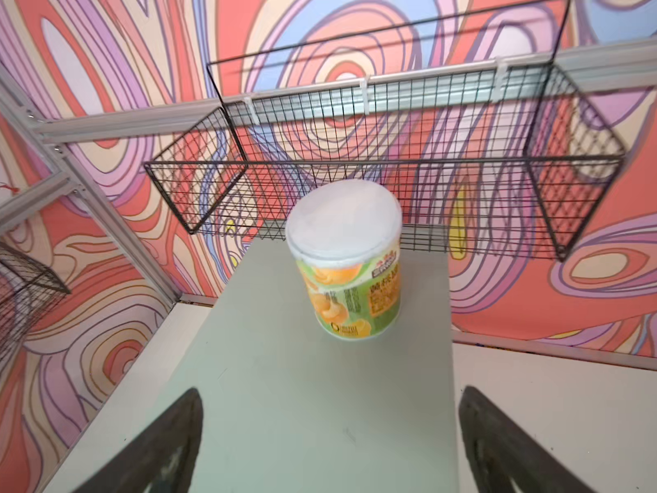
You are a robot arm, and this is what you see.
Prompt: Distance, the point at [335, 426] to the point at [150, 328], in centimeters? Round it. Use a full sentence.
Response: Going straight from the point at [335, 426] to the point at [150, 328] covers 79 centimeters.

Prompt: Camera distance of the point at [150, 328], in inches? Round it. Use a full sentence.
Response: The estimated depth of the point at [150, 328] from the camera is 30 inches.

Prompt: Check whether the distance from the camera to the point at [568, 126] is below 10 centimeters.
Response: No

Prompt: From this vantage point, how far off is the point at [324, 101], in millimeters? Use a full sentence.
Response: In camera coordinates, the point at [324, 101] has a depth of 330 millimeters.

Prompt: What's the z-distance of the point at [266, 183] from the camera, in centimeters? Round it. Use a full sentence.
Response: From where the picture was taken, the point at [266, 183] is about 49 centimeters away.

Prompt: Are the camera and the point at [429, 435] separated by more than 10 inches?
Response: No

